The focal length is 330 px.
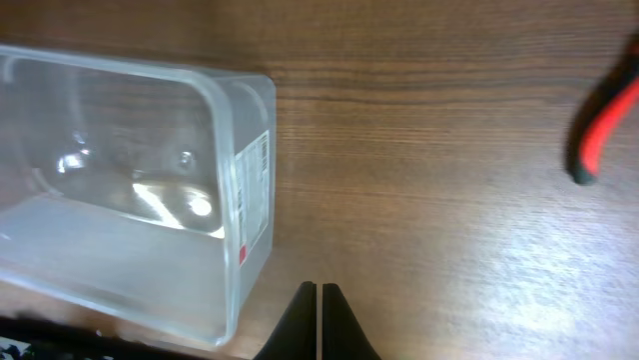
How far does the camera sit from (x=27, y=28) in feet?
0.934

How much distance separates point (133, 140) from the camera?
0.301m

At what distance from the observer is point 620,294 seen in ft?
0.782

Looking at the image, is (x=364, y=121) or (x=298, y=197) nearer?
(x=364, y=121)

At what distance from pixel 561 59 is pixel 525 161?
66 mm

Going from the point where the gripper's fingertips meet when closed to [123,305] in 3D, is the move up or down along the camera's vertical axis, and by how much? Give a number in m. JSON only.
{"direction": "down", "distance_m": 0.065}

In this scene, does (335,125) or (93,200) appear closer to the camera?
(335,125)

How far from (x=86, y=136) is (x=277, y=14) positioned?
0.229 metres

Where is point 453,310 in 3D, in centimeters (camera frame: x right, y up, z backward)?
(12.0, -11.5, -28.1)

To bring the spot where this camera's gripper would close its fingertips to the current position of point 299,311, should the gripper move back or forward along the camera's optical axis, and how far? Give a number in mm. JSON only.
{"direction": "back", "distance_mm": 22}

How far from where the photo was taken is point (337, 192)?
10.49 inches

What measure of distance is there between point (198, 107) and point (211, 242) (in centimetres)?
13.3

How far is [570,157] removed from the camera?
8.34 inches

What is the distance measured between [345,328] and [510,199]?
0.215 metres

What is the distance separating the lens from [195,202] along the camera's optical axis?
310mm

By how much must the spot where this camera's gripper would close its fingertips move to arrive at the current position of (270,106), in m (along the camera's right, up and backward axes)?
(-0.035, 0.089, -0.147)

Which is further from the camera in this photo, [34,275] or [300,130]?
[34,275]

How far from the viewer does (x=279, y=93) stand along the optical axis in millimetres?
247

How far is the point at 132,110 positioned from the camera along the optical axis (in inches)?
11.36

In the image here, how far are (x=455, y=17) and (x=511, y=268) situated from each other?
190mm

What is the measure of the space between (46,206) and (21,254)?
7.7 centimetres

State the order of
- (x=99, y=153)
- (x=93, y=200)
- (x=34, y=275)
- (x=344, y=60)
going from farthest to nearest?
1. (x=93, y=200)
2. (x=99, y=153)
3. (x=34, y=275)
4. (x=344, y=60)

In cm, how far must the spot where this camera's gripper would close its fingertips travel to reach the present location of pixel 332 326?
2.8

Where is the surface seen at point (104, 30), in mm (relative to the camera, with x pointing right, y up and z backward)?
(-176, 123, -266)

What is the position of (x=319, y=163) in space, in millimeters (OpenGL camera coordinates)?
(2, 12, -261)

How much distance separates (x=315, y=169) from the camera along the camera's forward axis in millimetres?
264

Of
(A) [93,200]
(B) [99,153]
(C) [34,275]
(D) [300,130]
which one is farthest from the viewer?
(A) [93,200]
